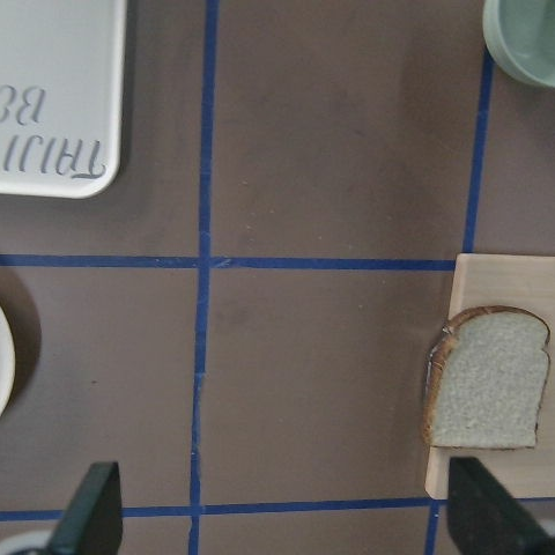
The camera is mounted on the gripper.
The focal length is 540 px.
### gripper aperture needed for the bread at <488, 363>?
Approximately 106 millimetres.

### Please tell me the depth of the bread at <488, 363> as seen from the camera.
The depth is 483 millimetres.

